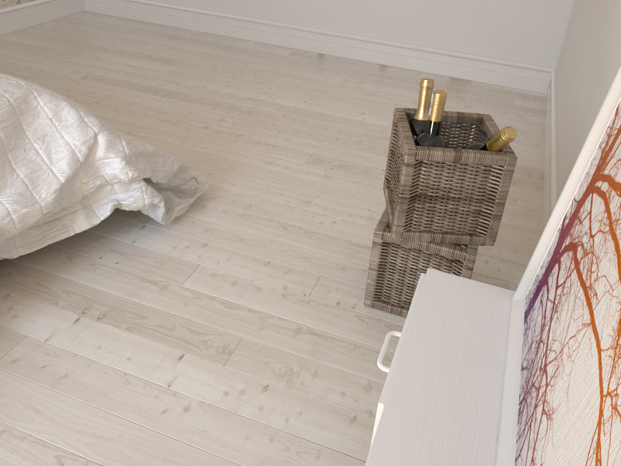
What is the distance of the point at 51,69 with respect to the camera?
317 cm

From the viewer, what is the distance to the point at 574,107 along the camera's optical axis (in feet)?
6.97

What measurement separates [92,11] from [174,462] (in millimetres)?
3829

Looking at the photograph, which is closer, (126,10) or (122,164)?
(122,164)

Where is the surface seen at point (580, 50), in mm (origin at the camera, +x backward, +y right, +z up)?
(-2326, 1114, 749)

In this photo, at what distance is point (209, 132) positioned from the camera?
263cm

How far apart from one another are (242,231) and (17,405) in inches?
33.7

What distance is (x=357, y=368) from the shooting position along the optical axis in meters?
1.54

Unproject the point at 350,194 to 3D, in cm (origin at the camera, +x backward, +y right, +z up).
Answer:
(-226, 16, 15)

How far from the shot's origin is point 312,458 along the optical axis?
1325 mm

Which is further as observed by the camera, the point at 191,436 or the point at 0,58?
the point at 0,58

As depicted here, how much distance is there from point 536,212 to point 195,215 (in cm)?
129

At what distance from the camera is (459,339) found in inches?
39.9

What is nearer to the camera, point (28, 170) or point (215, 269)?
point (28, 170)

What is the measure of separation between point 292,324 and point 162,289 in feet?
1.32

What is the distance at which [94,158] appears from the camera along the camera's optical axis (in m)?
1.73

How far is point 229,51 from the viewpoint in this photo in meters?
3.65

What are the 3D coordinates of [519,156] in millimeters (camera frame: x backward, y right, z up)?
(-2649, 962, 351)

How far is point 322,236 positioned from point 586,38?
4.30 feet

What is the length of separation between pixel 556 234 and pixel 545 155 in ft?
6.13

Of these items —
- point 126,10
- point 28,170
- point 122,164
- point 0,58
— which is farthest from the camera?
point 126,10

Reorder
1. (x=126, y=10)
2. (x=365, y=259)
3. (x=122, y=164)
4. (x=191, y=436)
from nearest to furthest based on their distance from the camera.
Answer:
(x=191, y=436) → (x=122, y=164) → (x=365, y=259) → (x=126, y=10)

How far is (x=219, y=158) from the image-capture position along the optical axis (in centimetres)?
243
